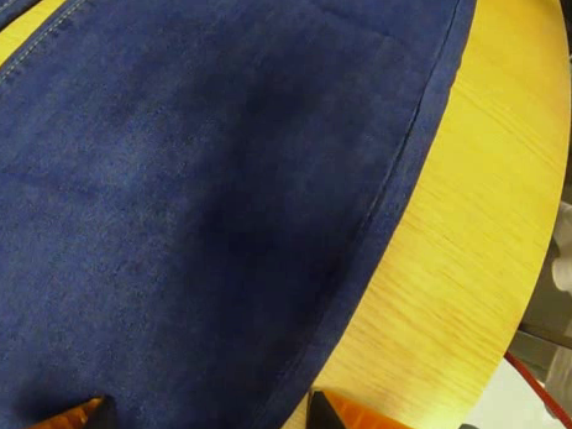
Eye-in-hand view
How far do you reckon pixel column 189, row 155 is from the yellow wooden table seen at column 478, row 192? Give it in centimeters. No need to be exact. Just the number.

14

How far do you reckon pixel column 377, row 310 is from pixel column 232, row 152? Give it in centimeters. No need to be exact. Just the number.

9

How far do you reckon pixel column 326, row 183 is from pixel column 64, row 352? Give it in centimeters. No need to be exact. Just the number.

13

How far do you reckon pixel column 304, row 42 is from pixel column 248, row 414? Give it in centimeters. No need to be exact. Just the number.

18

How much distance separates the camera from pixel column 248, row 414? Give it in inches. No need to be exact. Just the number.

5

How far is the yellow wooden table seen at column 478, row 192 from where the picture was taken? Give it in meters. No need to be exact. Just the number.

0.18

